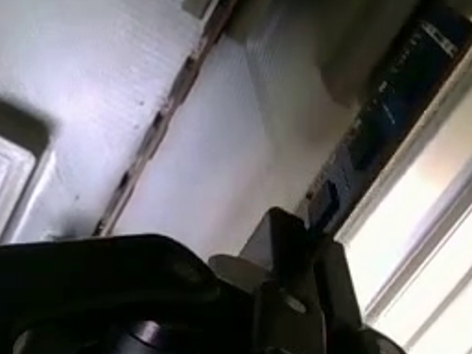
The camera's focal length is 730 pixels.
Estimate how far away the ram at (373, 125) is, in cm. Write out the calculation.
Real size ≈ 4.9 cm
Edge pixels: (306, 218), (454, 14)
Size in pixels = √((454 - 306)² + (218 - 14)²) = 252 px
Distance from the camera = focal length × real size / size in pixels = 730 × 4.9 / 252 = 14.2 cm
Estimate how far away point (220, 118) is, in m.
0.181
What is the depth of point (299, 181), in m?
0.190
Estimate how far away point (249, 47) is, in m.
0.171
